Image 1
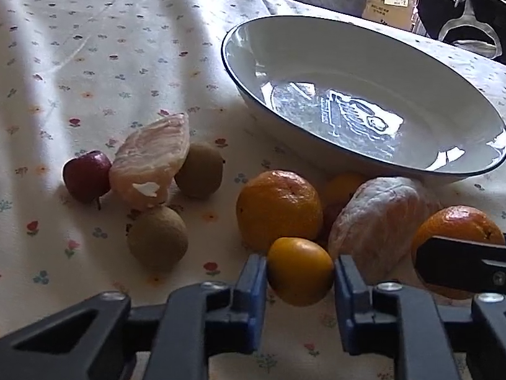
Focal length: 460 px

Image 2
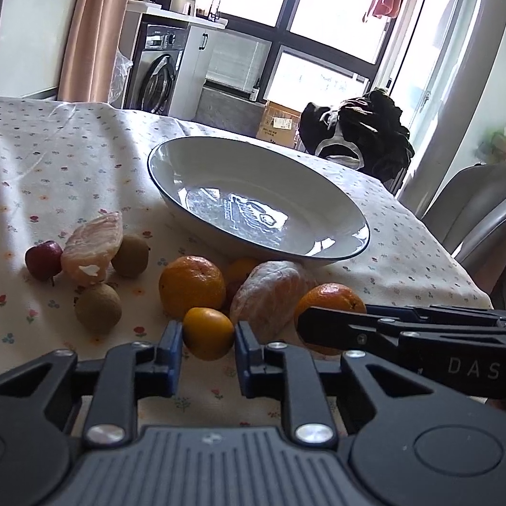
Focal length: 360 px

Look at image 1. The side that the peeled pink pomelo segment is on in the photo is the left.
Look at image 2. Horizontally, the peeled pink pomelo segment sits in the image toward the left.
